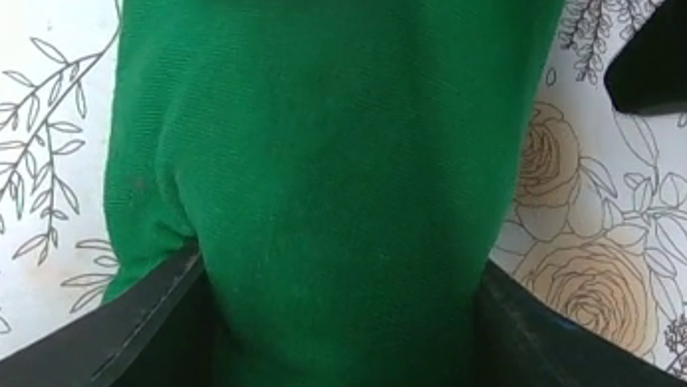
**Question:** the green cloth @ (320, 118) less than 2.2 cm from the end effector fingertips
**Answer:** No

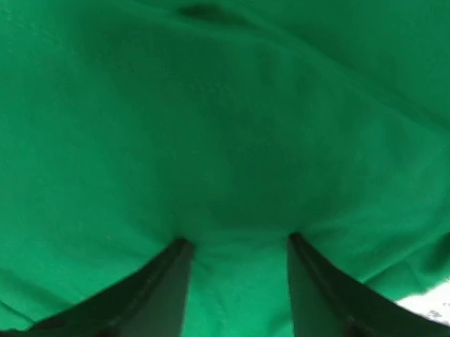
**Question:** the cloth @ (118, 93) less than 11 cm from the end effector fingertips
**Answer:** Yes

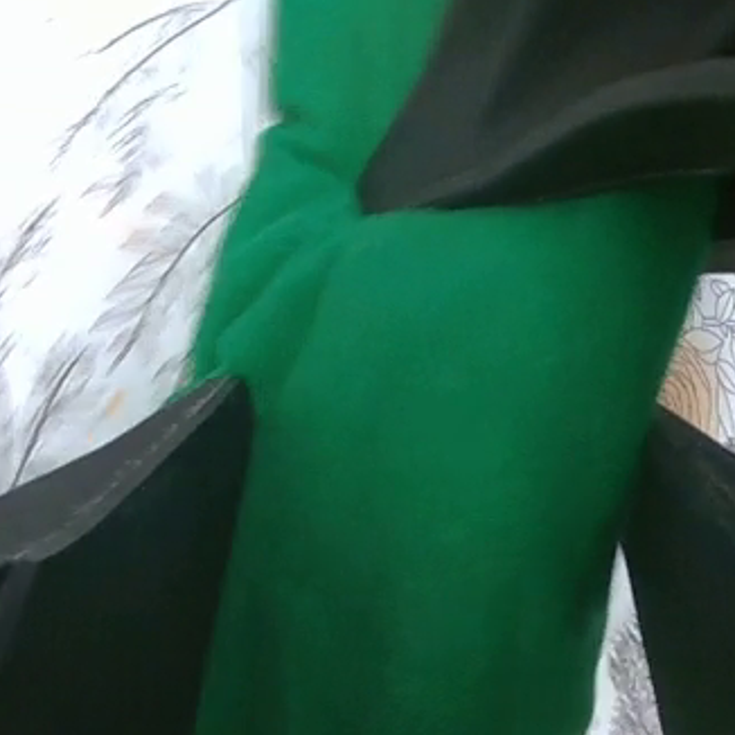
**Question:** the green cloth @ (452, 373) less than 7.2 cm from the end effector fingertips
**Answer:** Yes

